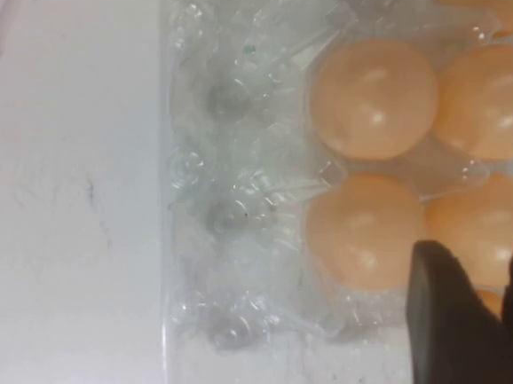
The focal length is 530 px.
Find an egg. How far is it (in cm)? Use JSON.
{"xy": [374, 99], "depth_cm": 19.3}
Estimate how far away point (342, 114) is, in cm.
19.9
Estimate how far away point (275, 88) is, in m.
0.23
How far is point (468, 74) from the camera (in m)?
0.20
